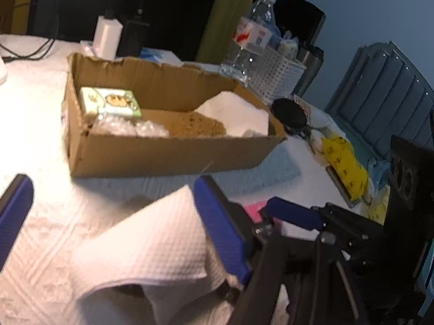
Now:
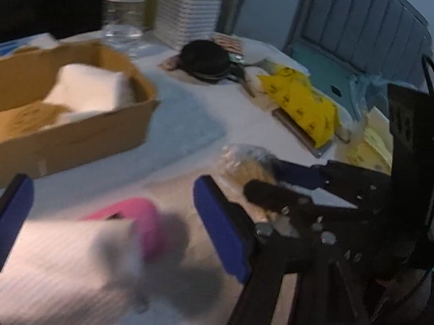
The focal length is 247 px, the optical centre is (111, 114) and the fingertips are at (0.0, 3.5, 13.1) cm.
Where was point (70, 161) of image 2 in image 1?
[222, 166]
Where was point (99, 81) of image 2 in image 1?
[254, 113]
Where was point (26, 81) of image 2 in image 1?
[183, 91]
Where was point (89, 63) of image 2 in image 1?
[239, 95]
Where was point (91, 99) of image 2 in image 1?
[245, 124]
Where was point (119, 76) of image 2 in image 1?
[265, 112]
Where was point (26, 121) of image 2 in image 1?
[196, 126]
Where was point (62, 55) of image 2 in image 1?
[213, 80]
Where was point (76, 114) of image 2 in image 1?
[239, 131]
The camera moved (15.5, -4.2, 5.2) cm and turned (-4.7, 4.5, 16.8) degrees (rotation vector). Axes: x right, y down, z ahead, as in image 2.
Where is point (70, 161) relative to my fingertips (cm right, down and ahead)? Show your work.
Match in image 1: (222, 166)
Lens distortion: too large to triangulate
Estimated depth ≈ 22.3 cm
Right of the camera = (x − centre x) × depth / focal length = (70 − 111) × 22.3 / 247 = -3.7 cm
Down from the camera = (y − centre y) × depth / focal length = (161 − 114) × 22.3 / 247 = 4.2 cm
From the fingertips = (right, down, depth) − fingertips = (-3.7, 4.2, 22.3) − (0.0, 3.5, 13.1) = (-3.7, 0.7, 9.2) cm
Between the fingers? no
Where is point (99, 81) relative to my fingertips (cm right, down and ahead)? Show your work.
Match in image 1: (254, 113)
Lens distortion: too large to triangulate
Estimated depth ≈ 22.5 cm
Right of the camera = (x − centre x) × depth / focal length = (99 − 111) × 22.5 / 247 = -1.1 cm
Down from the camera = (y − centre y) × depth / focal length = (81 − 114) × 22.5 / 247 = -3.0 cm
From the fingertips = (right, down, depth) − fingertips = (-1.1, -3.0, 22.5) − (0.0, 3.5, 13.1) = (-1.1, -6.5, 9.4) cm
Between the fingers? no
